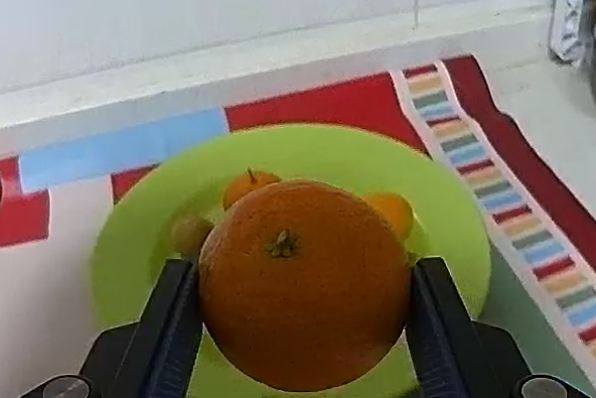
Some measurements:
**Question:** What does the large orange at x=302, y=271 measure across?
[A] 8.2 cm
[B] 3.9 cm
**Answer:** B

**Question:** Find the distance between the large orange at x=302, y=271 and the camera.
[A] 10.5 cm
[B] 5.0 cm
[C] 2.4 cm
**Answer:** A

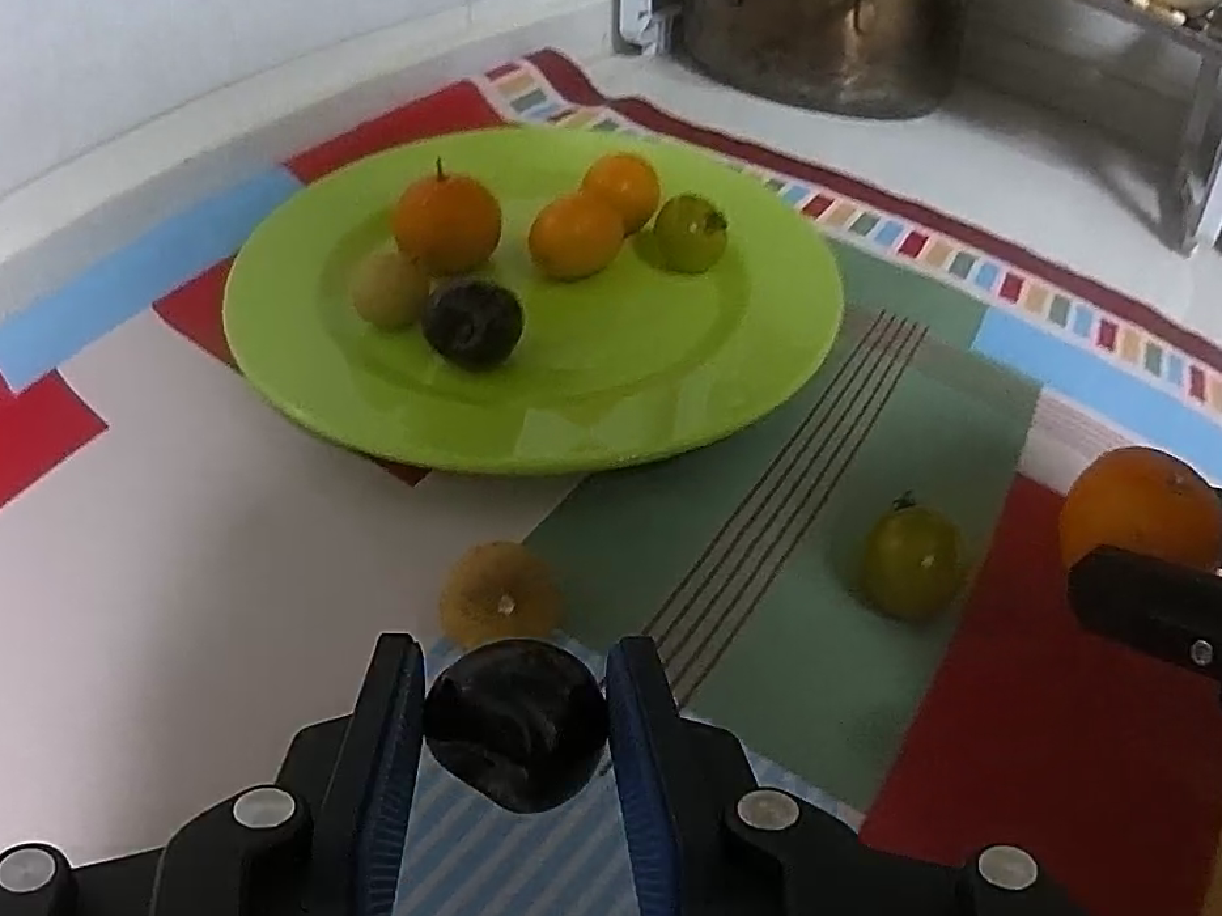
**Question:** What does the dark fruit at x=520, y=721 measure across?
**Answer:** 2.6 cm

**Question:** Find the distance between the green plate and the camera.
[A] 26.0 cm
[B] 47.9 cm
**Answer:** A

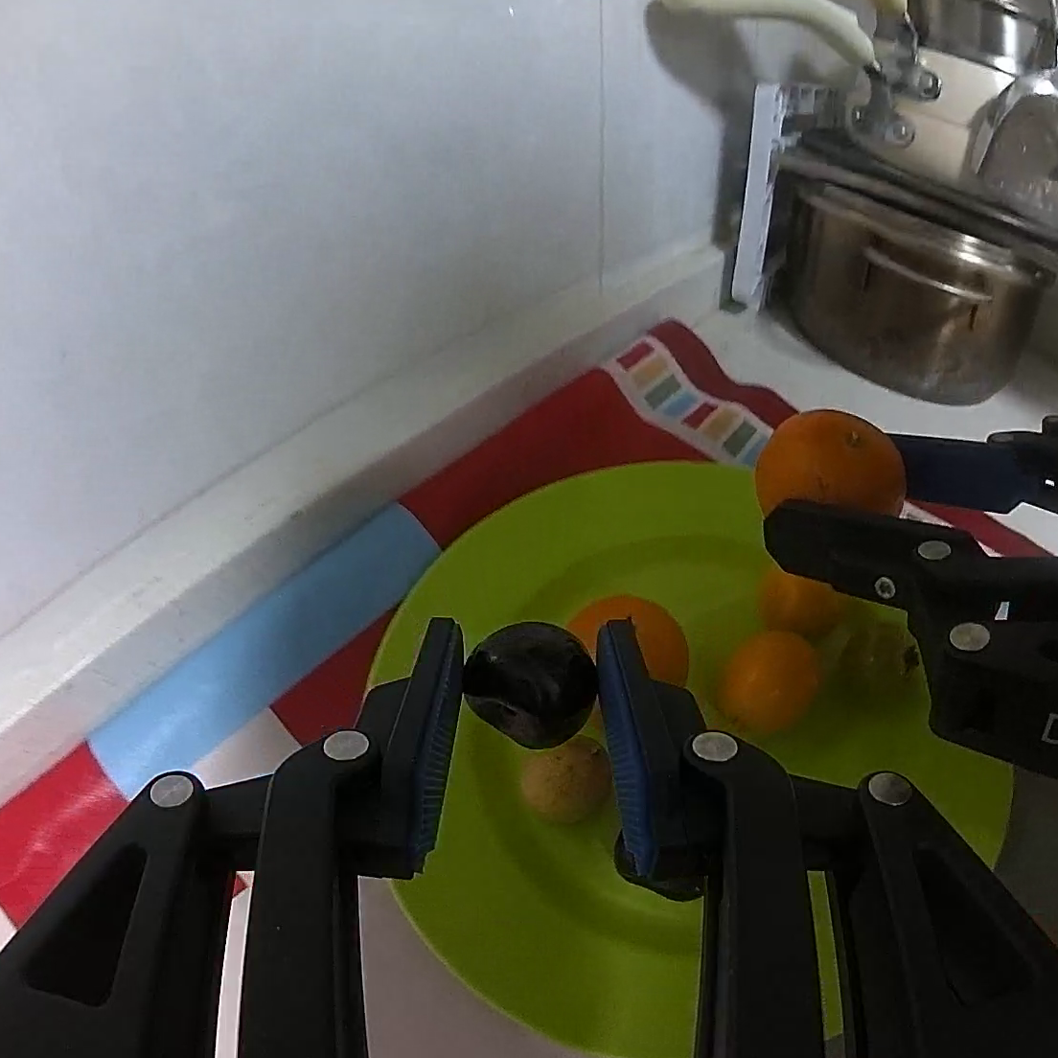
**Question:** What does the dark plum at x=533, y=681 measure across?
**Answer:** 2.5 cm

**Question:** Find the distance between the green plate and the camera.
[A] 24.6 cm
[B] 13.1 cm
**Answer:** B

